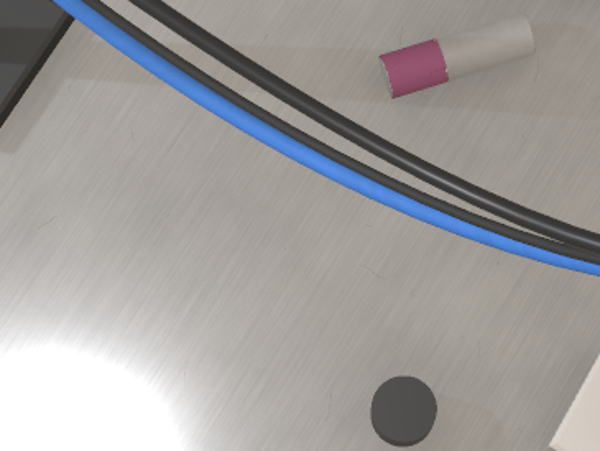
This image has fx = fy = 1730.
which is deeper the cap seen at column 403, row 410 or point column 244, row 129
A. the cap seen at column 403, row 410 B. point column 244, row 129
A

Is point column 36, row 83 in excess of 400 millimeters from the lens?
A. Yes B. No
A

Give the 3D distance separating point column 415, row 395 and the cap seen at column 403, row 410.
8 millimeters

